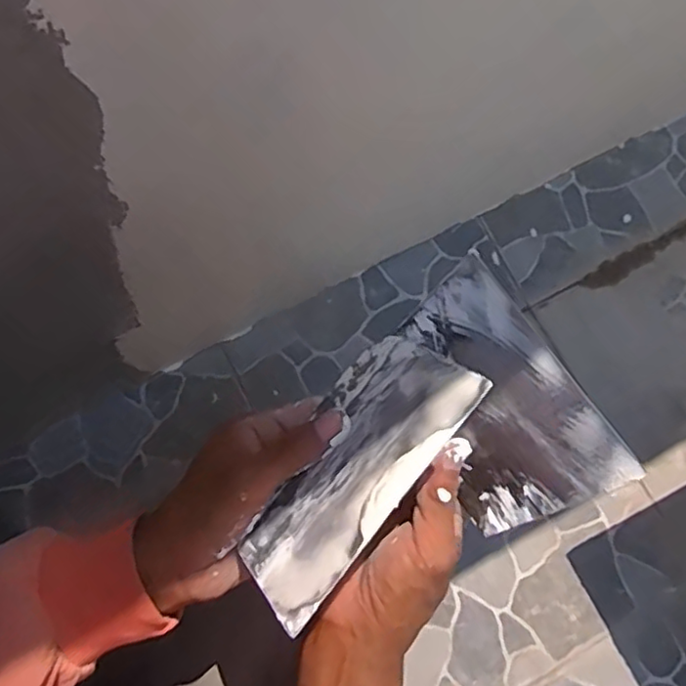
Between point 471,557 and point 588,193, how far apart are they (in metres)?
0.511

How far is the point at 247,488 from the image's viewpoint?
0.327 meters

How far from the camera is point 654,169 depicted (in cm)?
90.7

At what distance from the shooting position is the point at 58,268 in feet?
1.633

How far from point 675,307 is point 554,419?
63.8 cm

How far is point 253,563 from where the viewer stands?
328mm

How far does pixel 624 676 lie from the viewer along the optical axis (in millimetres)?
739

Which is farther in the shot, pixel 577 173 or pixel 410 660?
pixel 577 173

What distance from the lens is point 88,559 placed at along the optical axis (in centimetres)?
34.4

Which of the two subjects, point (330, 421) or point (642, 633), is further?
point (642, 633)

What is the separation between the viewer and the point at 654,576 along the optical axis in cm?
76.5

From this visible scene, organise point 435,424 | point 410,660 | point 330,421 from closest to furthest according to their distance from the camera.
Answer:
point 435,424, point 330,421, point 410,660

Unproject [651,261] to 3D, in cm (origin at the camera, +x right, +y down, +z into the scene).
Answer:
(42.0, -11.1, 88.2)

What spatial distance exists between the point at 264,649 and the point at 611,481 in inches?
10.96

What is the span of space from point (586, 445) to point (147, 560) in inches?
9.26

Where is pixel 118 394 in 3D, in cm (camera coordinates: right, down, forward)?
(-26.8, 6.1, 77.4)

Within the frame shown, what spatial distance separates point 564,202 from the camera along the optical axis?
0.884 m

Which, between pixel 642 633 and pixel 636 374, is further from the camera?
pixel 636 374

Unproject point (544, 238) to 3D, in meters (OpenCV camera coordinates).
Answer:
(0.272, -0.140, 0.873)

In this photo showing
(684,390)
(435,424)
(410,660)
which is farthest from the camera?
(684,390)

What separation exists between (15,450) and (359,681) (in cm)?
56.2

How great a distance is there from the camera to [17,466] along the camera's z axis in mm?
744

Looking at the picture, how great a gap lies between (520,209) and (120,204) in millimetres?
576
